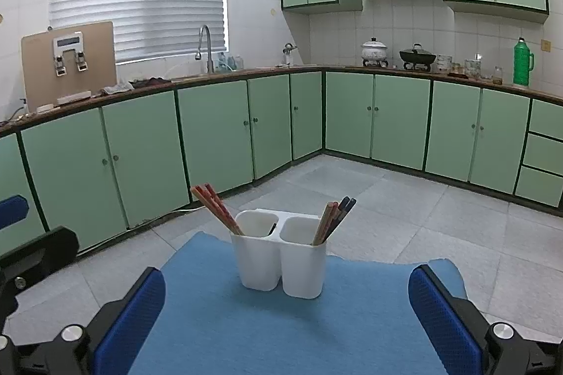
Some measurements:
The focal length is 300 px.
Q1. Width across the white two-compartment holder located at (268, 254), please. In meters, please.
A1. about 0.14 meters

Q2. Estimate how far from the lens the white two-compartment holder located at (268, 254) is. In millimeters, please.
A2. about 446 millimeters

